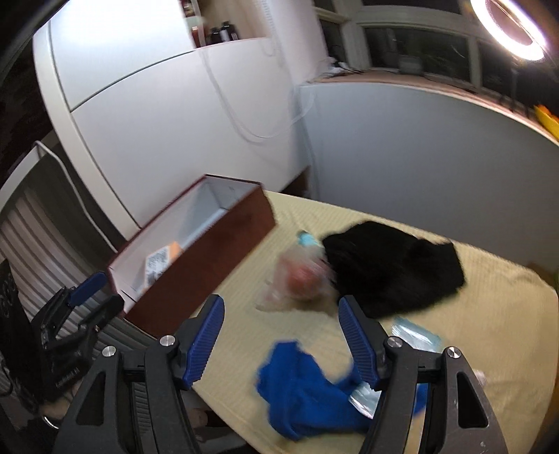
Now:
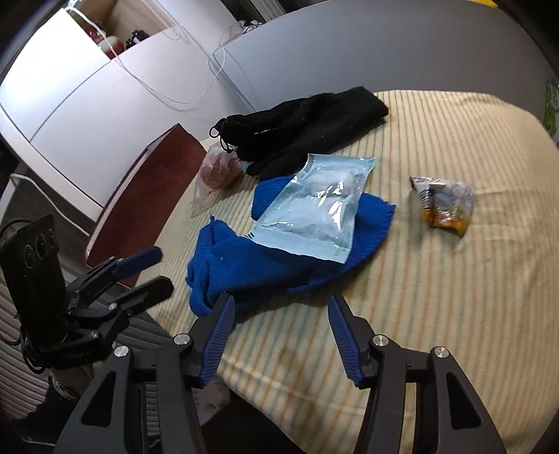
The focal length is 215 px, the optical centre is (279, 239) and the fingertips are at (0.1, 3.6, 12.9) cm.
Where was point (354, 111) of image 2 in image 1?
[441, 278]
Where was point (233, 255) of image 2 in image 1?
[326, 401]
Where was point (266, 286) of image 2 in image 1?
[344, 429]
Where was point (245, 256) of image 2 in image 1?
[338, 408]
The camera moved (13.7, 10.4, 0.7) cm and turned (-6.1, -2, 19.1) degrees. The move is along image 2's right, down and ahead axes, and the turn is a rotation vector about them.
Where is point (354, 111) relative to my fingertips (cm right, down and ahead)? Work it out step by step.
Match in image 1: (441, 278)
Lens distortion: too large to triangulate
Depth ≈ 21.0 cm
Right of the camera ≈ 8.7 cm
Down from the camera ≈ -15.1 cm
From the fingertips = (right, down, depth) - fingertips = (8.7, -15.1, 21.0) - (0.1, 3.6, 12.9) = (8.6, -18.7, 8.1) cm
Between the fingers? no
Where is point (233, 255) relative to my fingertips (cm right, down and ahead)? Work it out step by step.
Match in image 1: (326, 401)
Lens distortion: too large to triangulate
Depth ≈ 17.1 cm
Right of the camera ≈ -3.8 cm
Down from the camera ≈ 1.2 cm
From the fingertips = (right, down, depth) - fingertips = (-3.8, 1.2, 17.1) - (0.1, 3.6, 12.9) = (-3.9, -2.4, 4.2) cm
Between the fingers? no
